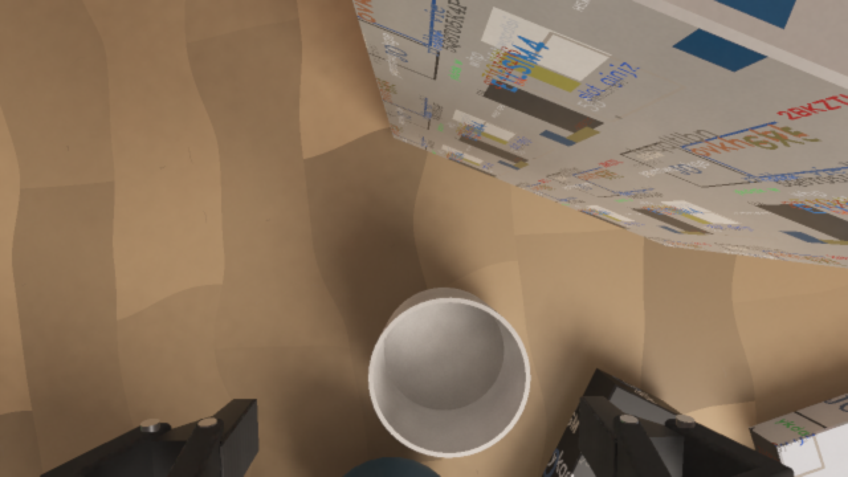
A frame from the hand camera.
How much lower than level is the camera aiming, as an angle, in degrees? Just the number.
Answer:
87
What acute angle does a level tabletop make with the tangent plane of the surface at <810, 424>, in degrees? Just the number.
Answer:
90
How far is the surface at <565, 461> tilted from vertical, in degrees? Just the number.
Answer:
0
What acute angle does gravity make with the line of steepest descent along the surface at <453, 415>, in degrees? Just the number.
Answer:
5
